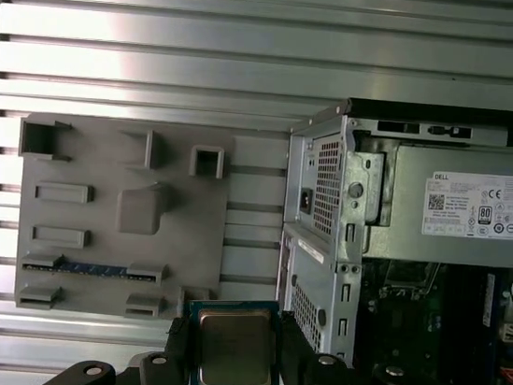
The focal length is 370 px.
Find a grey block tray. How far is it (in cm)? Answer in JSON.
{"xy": [121, 209], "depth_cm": 25.4}
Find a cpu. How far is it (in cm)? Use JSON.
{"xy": [235, 345], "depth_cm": 15.0}
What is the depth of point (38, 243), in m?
0.38
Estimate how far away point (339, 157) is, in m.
0.24
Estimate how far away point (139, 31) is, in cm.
39.0
